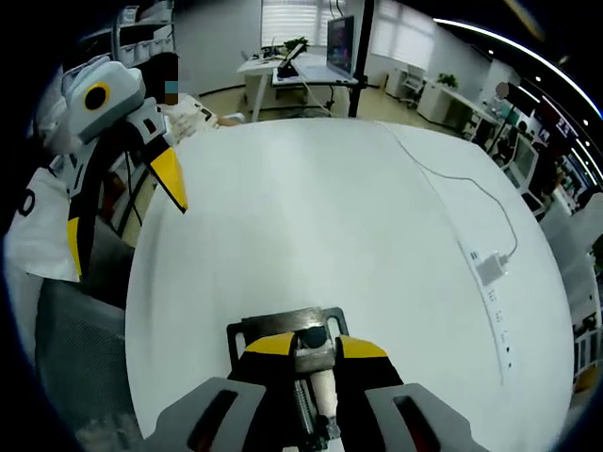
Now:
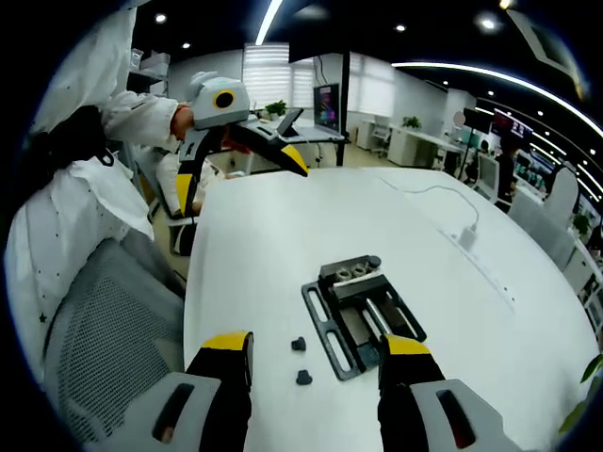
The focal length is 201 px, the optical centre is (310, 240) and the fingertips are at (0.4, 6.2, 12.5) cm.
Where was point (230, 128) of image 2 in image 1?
[120, 128]
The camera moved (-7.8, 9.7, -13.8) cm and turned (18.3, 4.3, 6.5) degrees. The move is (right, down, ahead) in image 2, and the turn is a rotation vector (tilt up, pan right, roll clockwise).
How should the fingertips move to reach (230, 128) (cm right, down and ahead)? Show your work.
Same point in image 1: (120, 128)
Lens distortion: too large to triangulate
Estimated depth ~ 22.6 cm
Right of the camera ~ -10.9 cm
Down from the camera ~ -15.2 cm
From the fingertips = (right, down, depth) - fingertips = (-10.9, -15.2, 22.6) - (0.4, 6.2, 12.5) = (-11.3, -21.4, 10.1) cm
Between the fingers? no
